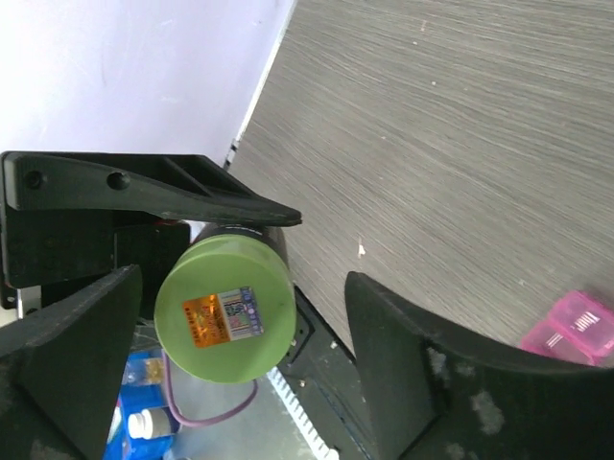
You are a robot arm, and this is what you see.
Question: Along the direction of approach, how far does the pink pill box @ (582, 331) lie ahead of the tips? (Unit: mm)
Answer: For the fingertips to be even with the pink pill box @ (582, 331), the arm must advance 45 millimetres.

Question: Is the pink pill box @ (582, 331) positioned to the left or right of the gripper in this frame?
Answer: From the hand's current position, the pink pill box @ (582, 331) is to the right.

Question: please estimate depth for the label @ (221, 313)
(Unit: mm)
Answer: The camera is separated from the label @ (221, 313) by 142 millimetres.

